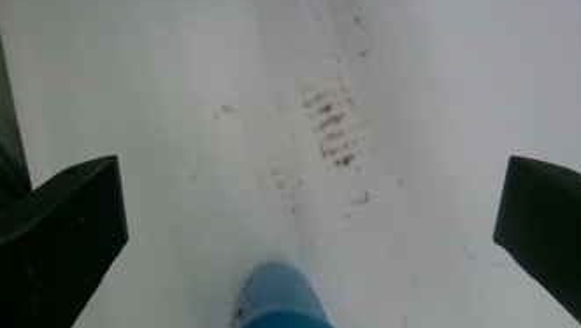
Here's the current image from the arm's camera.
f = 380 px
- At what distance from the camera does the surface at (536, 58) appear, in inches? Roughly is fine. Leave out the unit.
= 13
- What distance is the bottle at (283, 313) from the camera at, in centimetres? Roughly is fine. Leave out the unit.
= 14
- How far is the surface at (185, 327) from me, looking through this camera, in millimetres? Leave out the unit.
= 282
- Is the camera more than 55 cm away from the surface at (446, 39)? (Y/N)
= N
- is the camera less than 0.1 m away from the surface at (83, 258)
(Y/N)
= Y
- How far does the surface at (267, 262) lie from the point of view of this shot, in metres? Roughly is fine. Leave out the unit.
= 0.29
